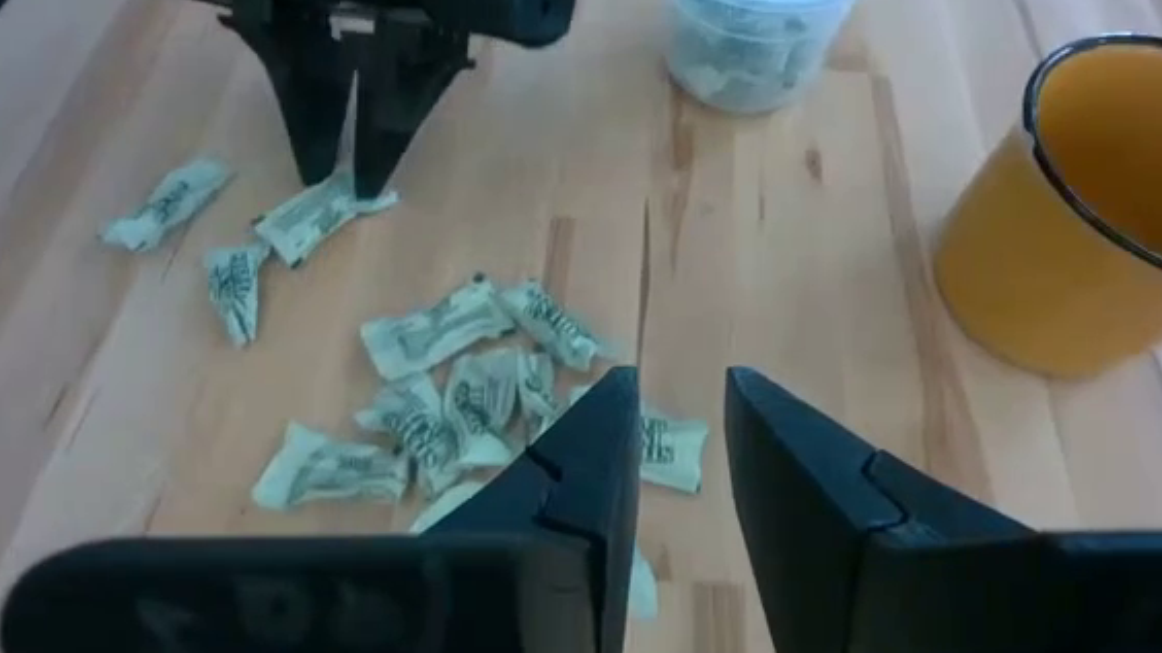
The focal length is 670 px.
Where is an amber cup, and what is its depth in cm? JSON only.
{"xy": [1152, 264], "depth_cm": 20.5}
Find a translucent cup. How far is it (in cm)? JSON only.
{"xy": [748, 42], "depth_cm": 29.8}
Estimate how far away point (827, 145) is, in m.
0.345
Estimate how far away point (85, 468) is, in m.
0.251
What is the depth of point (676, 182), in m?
0.329
